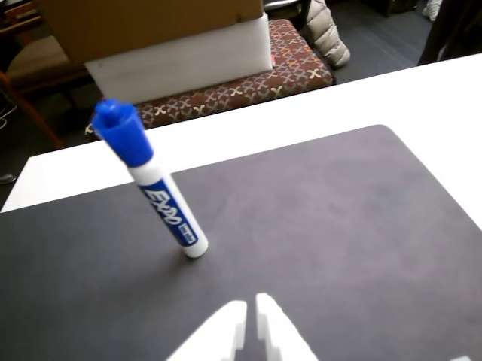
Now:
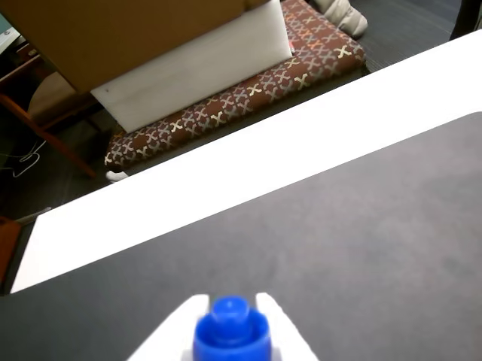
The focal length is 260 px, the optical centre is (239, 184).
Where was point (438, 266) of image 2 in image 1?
[327, 210]
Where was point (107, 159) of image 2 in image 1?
[88, 130]
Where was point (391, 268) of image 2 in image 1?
[299, 209]
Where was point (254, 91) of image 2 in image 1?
[236, 92]
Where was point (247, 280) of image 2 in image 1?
[203, 212]
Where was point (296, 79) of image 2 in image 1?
[272, 89]
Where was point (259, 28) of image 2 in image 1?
[247, 39]
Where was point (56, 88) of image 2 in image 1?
[39, 56]
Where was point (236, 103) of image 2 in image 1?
[218, 100]
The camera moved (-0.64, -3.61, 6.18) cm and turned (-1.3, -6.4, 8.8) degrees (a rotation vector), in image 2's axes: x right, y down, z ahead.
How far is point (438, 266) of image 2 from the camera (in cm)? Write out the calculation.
In image 1: (327, 210)
Lens distortion: small
Corrected for the turn = (327, 210) rotated by (1.3, 6.4, -8.8) degrees = (363, 188)
Parallax in y = 188 - 266 = -78 px
Pixels from centre = 188 - 184 = 4 px
Depth = (focal length * move down - pixels from centre * move ahead) / parallax = (260 * (-3.61) - 4 * 6.18) / (-78) = (-938.6 - 24.72) / (-78) = -963.32 / (-78) = 12.4 cm
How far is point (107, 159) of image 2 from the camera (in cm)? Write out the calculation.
In image 1: (88, 130)
Lens distortion: small
Corrected for the turn = (88, 130) rotated by (1.3, 6.4, -8.8) degrees = (118, 147)
Parallax in y = 147 - 159 = -12 px
Pixels from centre = 147 - 184 = -37 px
Depth = (focal length * move down - pixels from centre * move ahead) / parallax = (260 * (-3.61) - (-37) * 6.18) / (-12) = (-938.6 - (-228.66)) / (-12) = -709.94 / (-12) = 59.2 cm
